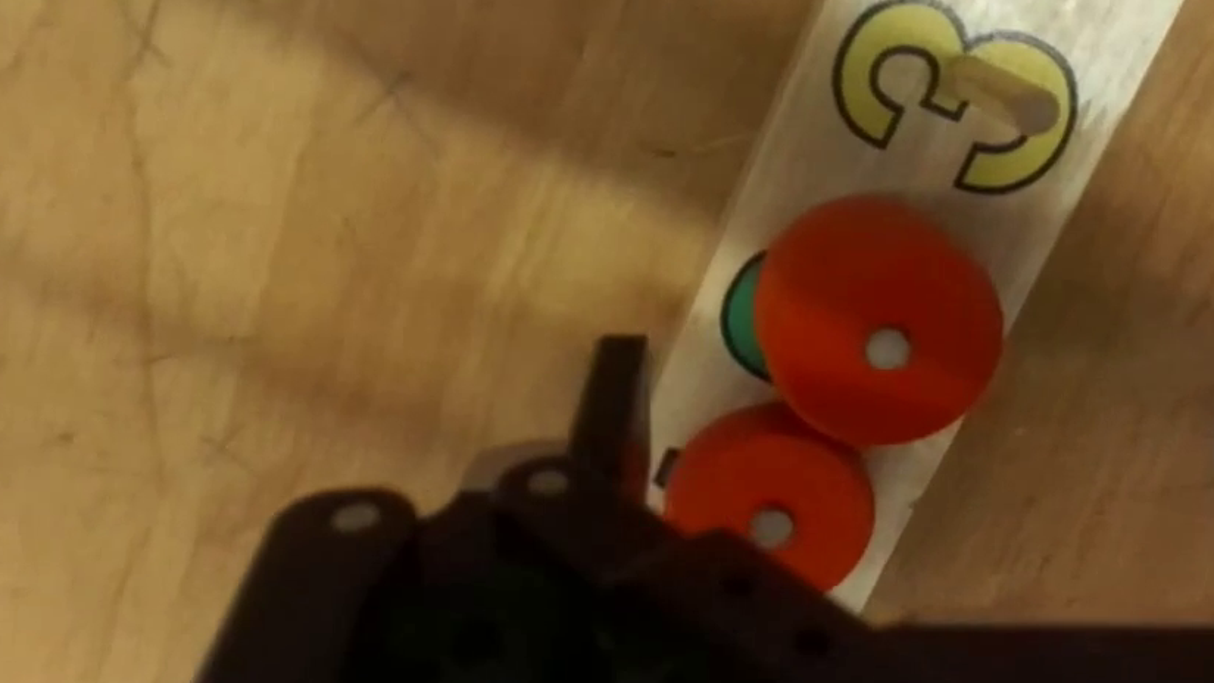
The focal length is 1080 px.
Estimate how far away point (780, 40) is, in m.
0.182
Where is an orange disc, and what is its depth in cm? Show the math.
Location: (873, 299)
Edges: (777, 238), (966, 409)
Apparent size = √((966 - 777)² + (409 - 238)²) = 255 px
Actual size ≈ 4.0 cm
Distance = focal length · actual size / apparent size = 1080 · 4.0 / 255 = 16.9 cm
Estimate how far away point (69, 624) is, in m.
0.207
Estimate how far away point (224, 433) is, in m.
0.197
